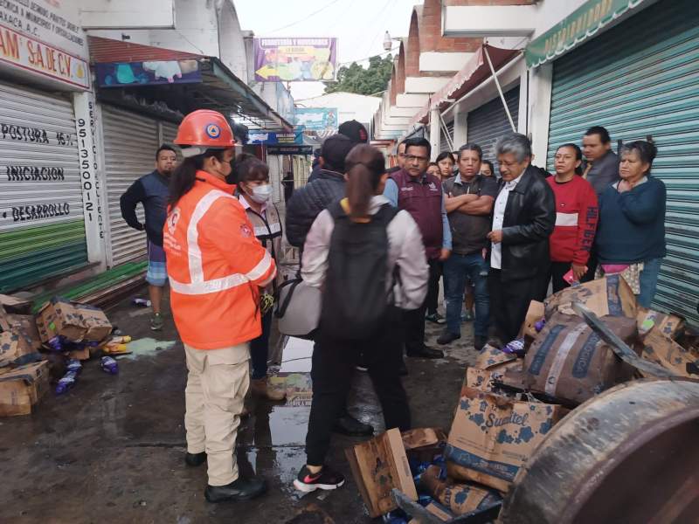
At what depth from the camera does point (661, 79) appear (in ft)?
14.3

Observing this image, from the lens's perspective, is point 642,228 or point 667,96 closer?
point 642,228

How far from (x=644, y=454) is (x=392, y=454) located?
129 centimetres

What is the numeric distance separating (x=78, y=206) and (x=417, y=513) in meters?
7.13

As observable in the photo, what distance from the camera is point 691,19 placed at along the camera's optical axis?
3963 mm

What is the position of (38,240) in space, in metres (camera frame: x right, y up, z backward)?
(-3.95, 0.27, -6.27)

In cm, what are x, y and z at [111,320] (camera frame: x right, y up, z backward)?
(-276, -68, -574)

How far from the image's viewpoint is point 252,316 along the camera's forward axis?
8.17 feet

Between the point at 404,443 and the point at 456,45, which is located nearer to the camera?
the point at 404,443

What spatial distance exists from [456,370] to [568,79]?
13.4 ft

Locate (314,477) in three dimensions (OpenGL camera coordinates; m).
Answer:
(-0.19, -1.13, -2.60)

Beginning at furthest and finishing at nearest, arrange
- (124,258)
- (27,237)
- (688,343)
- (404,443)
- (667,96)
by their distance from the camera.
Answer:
1. (124,258)
2. (27,237)
3. (667,96)
4. (688,343)
5. (404,443)

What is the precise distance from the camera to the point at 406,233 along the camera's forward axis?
229 centimetres

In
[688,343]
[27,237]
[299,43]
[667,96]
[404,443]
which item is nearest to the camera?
[404,443]

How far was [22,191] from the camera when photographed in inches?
235

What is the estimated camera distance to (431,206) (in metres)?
4.20

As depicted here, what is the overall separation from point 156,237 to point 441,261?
2.92 m

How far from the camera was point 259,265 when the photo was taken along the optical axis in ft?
7.80

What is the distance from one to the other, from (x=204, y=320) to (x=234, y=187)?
2.35 ft

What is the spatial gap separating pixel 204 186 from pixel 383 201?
2.88 feet

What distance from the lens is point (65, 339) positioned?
168 inches

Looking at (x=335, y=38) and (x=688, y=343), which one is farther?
(x=335, y=38)

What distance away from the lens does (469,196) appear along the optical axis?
4.58 m
